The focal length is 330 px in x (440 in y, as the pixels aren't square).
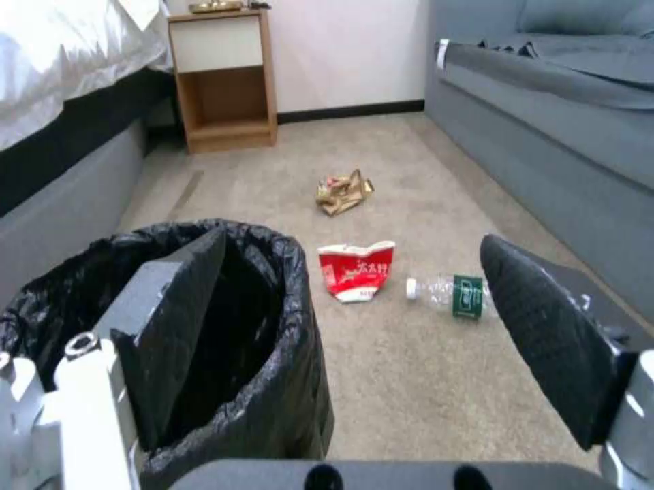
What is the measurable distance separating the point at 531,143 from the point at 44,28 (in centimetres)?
118.5

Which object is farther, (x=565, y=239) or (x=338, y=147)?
(x=338, y=147)

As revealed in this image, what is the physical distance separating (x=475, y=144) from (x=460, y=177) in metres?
0.16

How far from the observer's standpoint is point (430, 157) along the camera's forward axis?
1.33 metres

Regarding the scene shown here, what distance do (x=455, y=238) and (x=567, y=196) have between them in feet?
0.86

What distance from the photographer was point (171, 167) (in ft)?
4.66

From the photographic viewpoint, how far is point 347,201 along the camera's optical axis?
1035mm

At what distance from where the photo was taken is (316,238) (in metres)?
0.92

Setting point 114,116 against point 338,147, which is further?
point 338,147

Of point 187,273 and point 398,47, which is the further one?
point 398,47

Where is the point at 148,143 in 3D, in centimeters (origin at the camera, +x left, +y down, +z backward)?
(90.9, -38.1, -168.2)

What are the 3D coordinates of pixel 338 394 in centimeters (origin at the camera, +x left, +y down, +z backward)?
(-2.0, 18.7, -54.9)

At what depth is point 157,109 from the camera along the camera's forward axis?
173.0cm

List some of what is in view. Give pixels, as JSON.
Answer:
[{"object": "bin", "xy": [204, 341]}]

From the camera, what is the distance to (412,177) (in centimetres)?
119.1

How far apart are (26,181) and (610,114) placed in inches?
47.76

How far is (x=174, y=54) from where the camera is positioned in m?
1.37

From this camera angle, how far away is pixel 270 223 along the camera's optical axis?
3.288 ft
